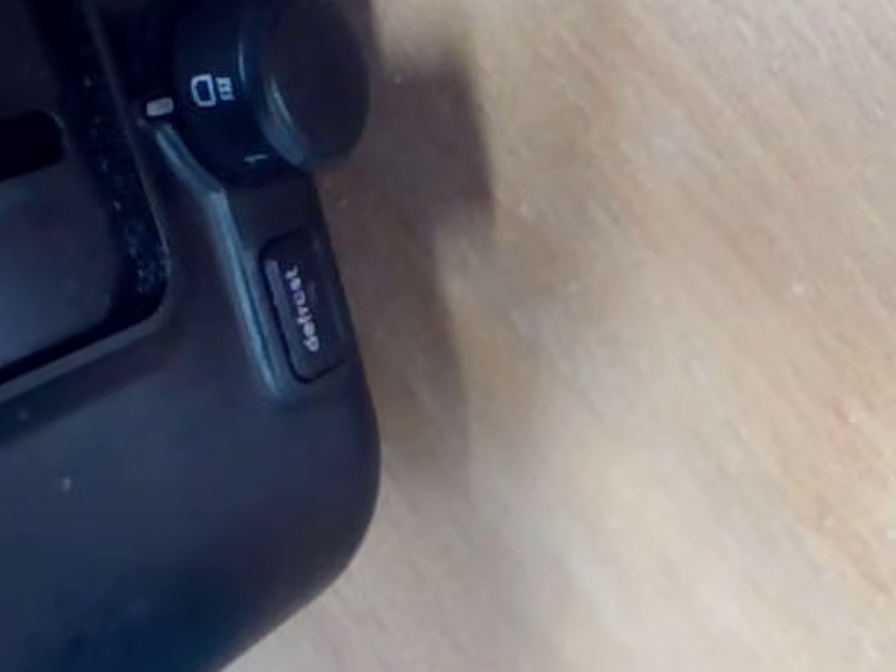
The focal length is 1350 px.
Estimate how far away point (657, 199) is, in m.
0.293
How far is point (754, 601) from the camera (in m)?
0.326
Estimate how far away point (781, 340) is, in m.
0.293
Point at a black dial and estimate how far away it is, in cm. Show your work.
Position in the image: (267, 44)
Endpoints: (173, 97), (365, 62)
Apparent span = √((365 − 173)² + (97 − 62)²) = 195 px
Real span ≈ 3.8 cm
Depth = focal length × real span ÷ apparent span = 1350 × 3.8 ÷ 195 = 26.3 cm
